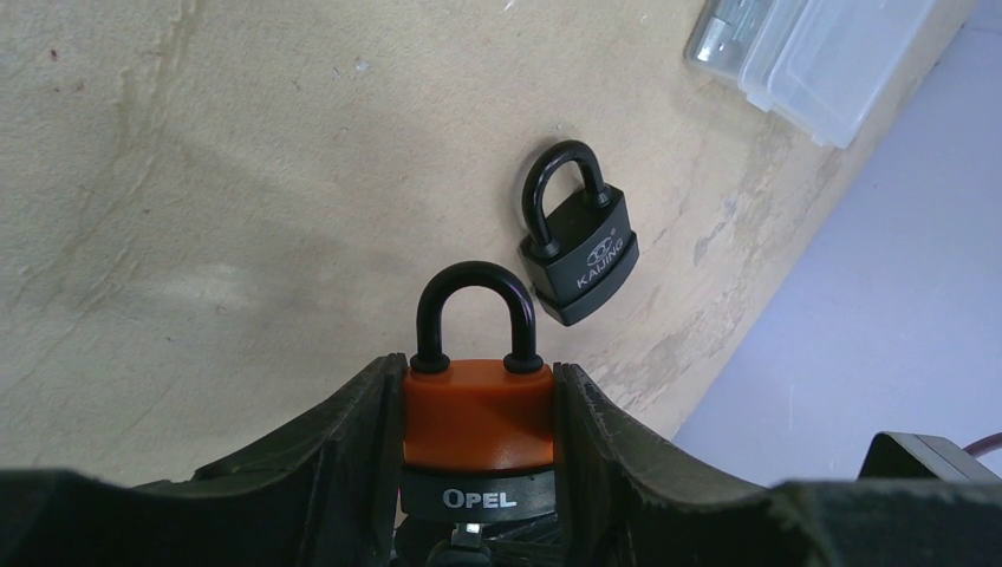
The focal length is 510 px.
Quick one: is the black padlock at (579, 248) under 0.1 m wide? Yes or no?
Yes.
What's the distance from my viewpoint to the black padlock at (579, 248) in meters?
0.220 m.
